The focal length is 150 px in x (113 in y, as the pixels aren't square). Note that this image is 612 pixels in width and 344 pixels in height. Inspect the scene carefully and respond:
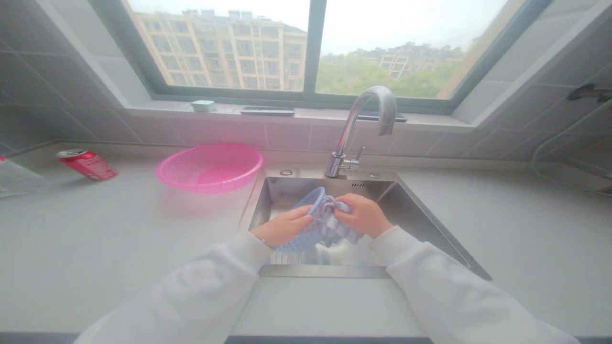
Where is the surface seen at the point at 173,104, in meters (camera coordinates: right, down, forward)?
(-0.443, -0.320, 0.536)

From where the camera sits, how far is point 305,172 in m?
1.371

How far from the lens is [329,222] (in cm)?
31.0

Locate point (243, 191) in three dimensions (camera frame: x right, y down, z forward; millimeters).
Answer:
(-164, 74, 447)

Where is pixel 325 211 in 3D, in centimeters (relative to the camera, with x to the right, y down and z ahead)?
(5.6, 11.3, 32.7)

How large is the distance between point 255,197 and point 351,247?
1.304 ft

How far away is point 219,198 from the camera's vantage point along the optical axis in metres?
0.417

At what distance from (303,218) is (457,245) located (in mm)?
353

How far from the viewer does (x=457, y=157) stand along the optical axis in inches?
22.03

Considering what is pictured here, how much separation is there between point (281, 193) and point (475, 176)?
74.1 cm

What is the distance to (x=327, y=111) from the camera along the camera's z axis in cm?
53.3

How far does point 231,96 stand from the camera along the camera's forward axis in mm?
573

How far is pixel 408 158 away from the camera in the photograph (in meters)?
0.555

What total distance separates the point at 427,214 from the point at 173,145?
885 millimetres

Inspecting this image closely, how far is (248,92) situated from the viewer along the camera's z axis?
570mm

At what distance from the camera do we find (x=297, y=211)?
29.6cm
